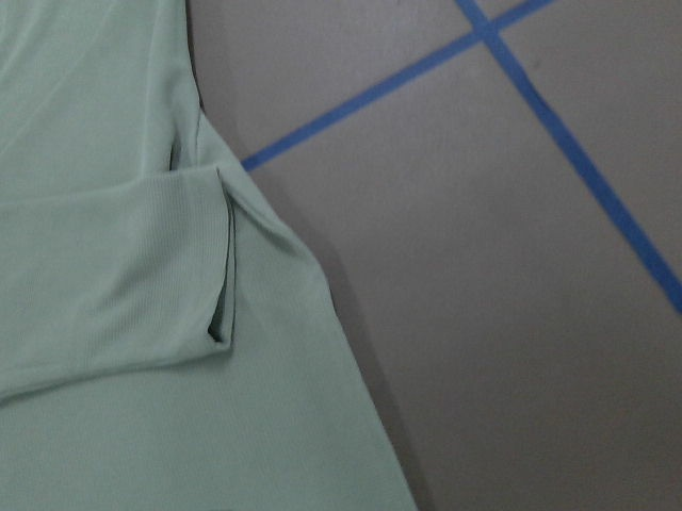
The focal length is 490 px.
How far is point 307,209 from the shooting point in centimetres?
29.3

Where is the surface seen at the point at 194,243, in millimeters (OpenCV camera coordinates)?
(-92, -7, 305)

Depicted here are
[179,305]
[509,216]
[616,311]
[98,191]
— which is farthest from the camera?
[98,191]

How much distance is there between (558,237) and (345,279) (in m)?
0.11

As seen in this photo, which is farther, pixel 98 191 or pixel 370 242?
pixel 98 191

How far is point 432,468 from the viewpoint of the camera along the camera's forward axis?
24.3cm

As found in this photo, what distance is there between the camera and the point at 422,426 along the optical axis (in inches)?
9.80

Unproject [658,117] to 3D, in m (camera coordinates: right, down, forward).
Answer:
(0.163, -0.071, 0.254)

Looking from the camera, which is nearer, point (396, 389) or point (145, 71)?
point (396, 389)

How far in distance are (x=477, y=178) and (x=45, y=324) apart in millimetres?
287

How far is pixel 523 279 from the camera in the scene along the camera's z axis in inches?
9.96

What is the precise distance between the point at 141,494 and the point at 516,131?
0.965 ft

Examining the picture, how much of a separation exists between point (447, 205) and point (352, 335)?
8.9 cm

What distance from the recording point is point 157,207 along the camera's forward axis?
1.030 feet

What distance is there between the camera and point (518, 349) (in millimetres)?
246

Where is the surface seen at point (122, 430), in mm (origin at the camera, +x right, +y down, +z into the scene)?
(-131, 105, 292)

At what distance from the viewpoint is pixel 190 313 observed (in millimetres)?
295

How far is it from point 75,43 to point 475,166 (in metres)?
0.32

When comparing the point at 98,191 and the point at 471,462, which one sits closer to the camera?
the point at 471,462

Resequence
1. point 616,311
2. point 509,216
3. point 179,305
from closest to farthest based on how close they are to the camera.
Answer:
point 616,311 → point 509,216 → point 179,305

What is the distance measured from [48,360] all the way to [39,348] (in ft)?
0.03

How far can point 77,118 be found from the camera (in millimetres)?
358

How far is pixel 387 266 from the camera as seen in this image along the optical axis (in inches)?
10.76
